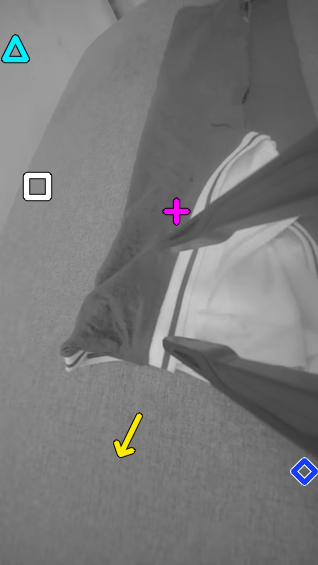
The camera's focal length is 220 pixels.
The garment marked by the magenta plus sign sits 17.8 cm from the camera.
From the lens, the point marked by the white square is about 32.1 cm away.
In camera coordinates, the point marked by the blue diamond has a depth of 10.3 cm.
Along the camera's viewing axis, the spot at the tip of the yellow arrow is 14.1 cm out.
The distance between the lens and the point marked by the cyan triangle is 53.1 cm.
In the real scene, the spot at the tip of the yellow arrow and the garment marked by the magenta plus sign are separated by 18.1 cm, point to point.
